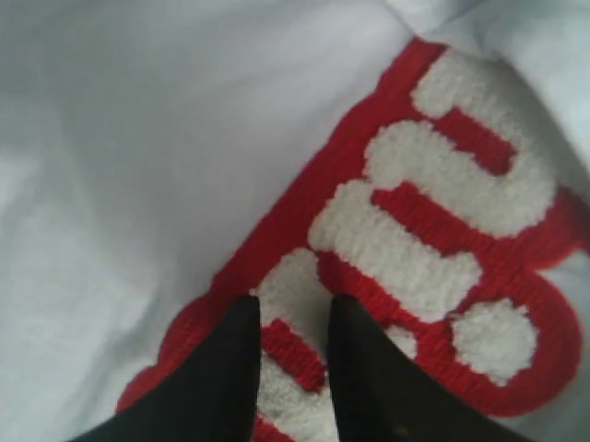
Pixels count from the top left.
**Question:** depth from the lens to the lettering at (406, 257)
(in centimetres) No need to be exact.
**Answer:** 11 cm

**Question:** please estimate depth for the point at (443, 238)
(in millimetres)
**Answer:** 114 mm

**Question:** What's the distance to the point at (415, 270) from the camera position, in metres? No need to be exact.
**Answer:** 0.11 m

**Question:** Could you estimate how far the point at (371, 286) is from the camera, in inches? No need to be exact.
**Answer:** 5 in

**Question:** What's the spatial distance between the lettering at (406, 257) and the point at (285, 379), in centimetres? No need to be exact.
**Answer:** 4 cm

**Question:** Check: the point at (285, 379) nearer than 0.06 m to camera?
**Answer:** no

